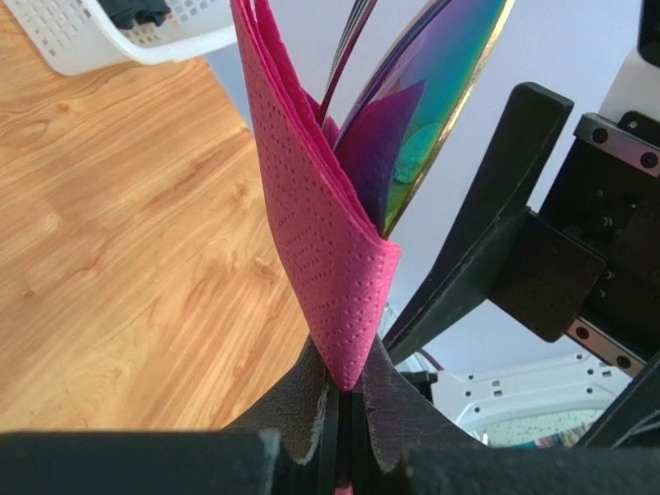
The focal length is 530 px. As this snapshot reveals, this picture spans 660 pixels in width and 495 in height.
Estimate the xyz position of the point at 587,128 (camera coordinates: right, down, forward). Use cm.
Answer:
(9.9, -4.6, 20.0)

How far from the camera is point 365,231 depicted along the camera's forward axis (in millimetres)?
90

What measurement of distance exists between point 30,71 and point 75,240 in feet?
0.507

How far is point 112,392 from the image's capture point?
420 mm

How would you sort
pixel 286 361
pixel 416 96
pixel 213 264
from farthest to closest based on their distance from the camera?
pixel 286 361, pixel 213 264, pixel 416 96

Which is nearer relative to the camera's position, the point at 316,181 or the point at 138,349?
the point at 316,181

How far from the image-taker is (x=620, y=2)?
1.936 ft

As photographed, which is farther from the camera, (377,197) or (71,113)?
(71,113)

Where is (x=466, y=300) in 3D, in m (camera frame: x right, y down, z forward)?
(0.057, 0.022, 0.219)

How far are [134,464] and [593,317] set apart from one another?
0.222m

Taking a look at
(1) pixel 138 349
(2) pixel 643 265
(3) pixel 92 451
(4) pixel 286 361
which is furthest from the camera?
(4) pixel 286 361

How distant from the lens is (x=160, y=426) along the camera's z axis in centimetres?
44.4

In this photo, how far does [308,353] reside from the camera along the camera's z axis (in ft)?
0.373

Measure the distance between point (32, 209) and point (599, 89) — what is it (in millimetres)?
628

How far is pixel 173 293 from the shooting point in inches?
20.21

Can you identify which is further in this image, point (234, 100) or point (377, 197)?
point (234, 100)

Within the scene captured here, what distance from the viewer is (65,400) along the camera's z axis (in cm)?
38.7

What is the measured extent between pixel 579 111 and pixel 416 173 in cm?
66.1

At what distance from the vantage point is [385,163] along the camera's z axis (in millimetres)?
95

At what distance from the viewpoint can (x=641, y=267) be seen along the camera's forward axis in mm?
195

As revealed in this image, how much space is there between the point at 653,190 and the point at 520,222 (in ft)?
0.161

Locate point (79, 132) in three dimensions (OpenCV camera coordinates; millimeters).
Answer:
(-225, -103, 489)

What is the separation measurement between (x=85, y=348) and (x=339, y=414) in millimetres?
383
